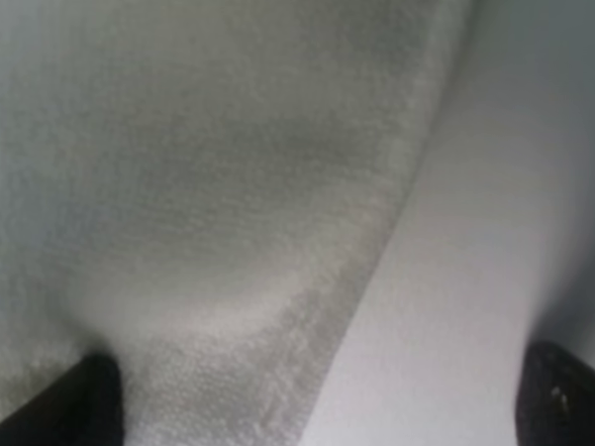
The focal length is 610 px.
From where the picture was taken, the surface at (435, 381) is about 11.0 cm away.
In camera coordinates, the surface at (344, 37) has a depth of 9.0 cm.
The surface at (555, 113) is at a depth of 9.1 cm.
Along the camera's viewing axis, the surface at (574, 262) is 10.0 cm out.
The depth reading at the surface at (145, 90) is 9.4 cm.
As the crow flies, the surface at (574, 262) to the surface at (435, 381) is 3.1 cm.
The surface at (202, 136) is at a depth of 9.6 cm.
